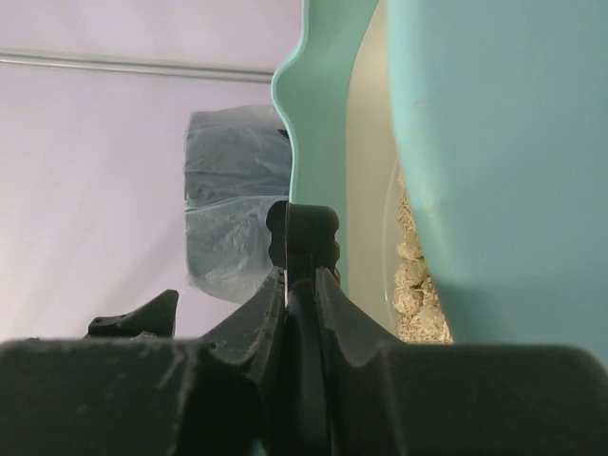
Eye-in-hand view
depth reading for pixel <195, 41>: 31.0 inches
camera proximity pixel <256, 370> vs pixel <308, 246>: pixel <256, 370>
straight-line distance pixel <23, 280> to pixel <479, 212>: 39.4 inches
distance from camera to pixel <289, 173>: 17.0 inches
